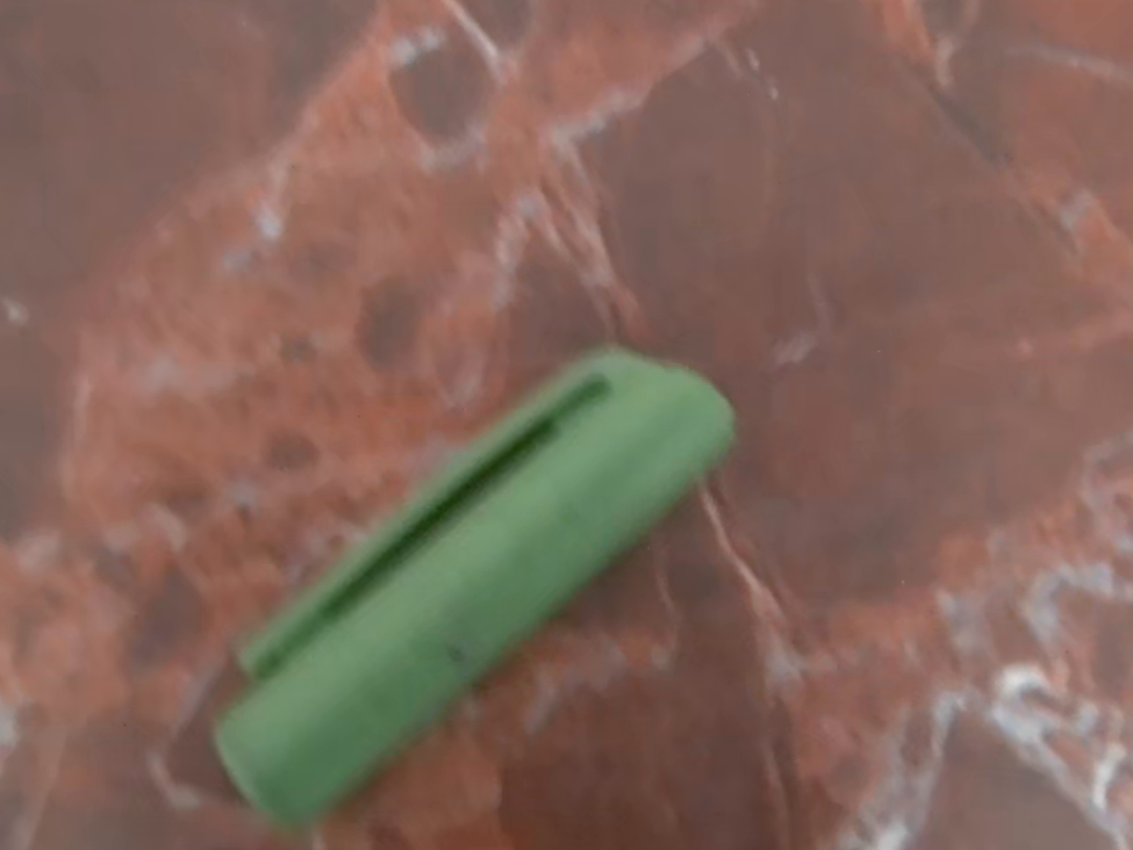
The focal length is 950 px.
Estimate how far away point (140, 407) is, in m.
0.10
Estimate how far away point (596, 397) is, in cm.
10.4
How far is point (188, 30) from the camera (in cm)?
10.3
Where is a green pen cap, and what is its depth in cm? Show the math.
Pixel: (609, 443)
Endpoints: (232, 777), (690, 372)
Size in the image = √((690 - 232)² + (777 - 372)²) = 611 px
Real size ≈ 5.9 cm
Distance from the camera = focal length · real size / size in the image = 950 · 5.9 / 611 = 9.2 cm
